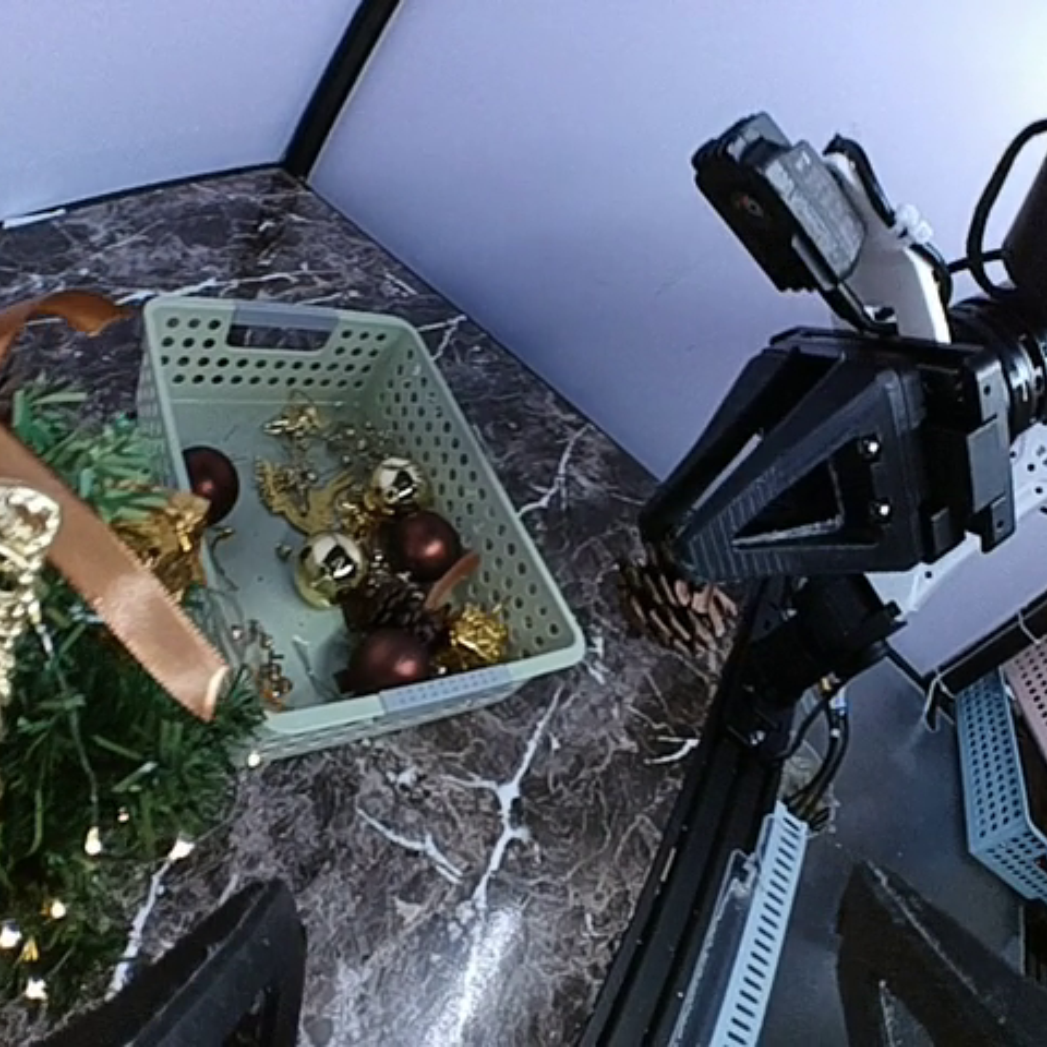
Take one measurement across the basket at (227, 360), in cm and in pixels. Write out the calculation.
Real span ≈ 18.8 cm
Edge pixels: (215, 548), (477, 435)
Span in the image = sqrt((477 - 215)^2 + (548 - 435)^2) = 285 px
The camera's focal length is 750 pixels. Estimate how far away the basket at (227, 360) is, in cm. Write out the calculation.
Depth = focal length * real span / span in the image = 750 * 18.8 / 285 = 49.5 cm
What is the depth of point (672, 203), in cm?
70.0
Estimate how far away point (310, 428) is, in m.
0.533
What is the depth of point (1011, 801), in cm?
65.0
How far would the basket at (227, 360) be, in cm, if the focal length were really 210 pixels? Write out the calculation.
Depth = focal length * real span / span in the image = 210 * 18.8 / 285 = 13.9 cm
